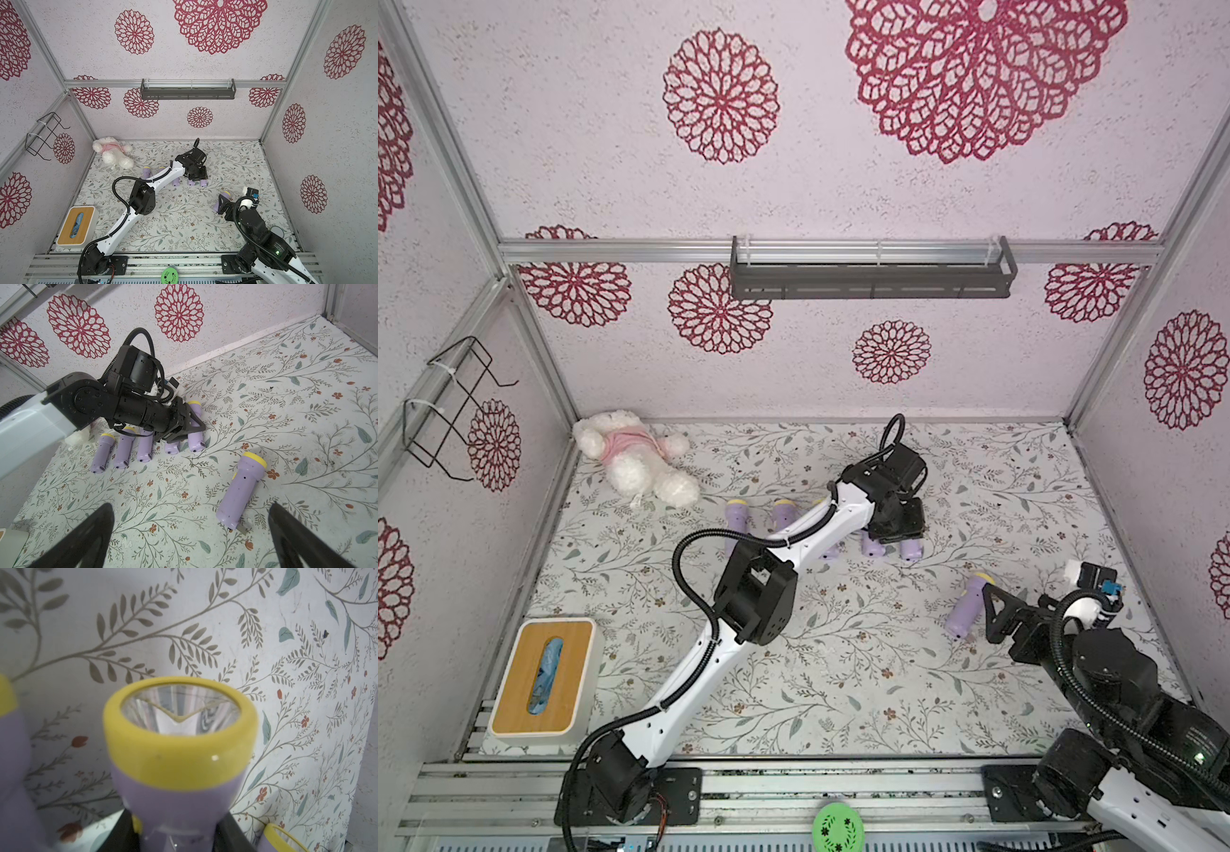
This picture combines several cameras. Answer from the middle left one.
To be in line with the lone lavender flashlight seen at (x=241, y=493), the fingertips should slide 3 inches right.
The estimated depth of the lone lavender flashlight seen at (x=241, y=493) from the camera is 10 inches.
